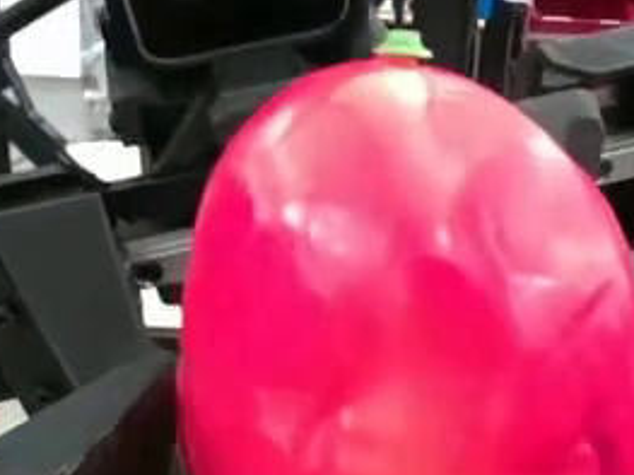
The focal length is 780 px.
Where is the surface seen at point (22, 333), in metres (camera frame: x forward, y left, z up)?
(0.142, 0.054, -0.018)

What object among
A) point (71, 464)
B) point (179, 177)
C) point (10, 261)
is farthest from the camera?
point (179, 177)

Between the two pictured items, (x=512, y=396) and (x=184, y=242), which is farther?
(x=184, y=242)

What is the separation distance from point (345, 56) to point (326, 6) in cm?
1.2

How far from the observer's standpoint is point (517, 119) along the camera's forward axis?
84mm

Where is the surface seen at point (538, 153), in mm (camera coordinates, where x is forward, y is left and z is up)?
(81, -23, 9)

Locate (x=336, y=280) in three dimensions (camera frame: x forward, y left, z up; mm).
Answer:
(75, -2, -4)

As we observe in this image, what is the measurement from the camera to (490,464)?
7.1 centimetres

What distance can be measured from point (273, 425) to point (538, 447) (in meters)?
0.025

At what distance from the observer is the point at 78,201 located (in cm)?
13.4

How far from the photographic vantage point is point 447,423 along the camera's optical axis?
72mm

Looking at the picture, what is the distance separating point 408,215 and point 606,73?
94mm

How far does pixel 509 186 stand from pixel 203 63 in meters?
0.096

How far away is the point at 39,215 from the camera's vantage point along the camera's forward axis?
133 mm

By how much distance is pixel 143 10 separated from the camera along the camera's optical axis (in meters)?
0.145

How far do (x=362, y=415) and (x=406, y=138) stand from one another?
0.028 m

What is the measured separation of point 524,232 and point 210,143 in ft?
0.317

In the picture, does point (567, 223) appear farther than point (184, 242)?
No

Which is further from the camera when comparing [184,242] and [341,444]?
[184,242]

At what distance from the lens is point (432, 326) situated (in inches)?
2.87

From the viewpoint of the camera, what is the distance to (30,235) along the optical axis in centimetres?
13.2

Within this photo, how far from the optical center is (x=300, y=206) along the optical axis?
3.08 inches

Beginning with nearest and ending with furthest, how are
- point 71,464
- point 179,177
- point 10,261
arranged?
point 71,464
point 10,261
point 179,177
